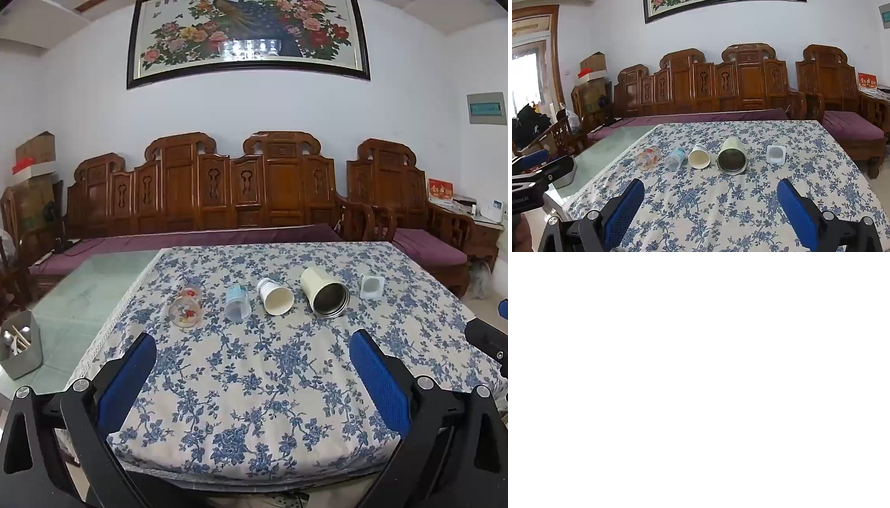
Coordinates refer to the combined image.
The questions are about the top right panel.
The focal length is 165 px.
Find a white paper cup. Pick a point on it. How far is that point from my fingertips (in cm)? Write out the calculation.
Where the fingertips would meet: pixel (712, 180), depth ≈ 12.9 cm
White paper cup: pixel (699, 157), depth ≈ 53.8 cm
Ahead = object depth − fingertip depth = 53.8 − 12.9 = 40.9 cm
Right of the fingertips ≈ -3.9 cm
Down from the fingertips ≈ 3.6 cm
Straight-line distance = √(ahead² + right² + down²) = √(40.9² + (-3.9)² + 3.6²) = 41.2 cm
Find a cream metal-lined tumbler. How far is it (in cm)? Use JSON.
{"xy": [733, 157], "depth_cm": 50.0}
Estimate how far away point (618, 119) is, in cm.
182.2
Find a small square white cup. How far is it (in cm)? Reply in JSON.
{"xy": [775, 154], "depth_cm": 50.8}
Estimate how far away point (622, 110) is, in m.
1.931
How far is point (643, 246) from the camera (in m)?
0.276
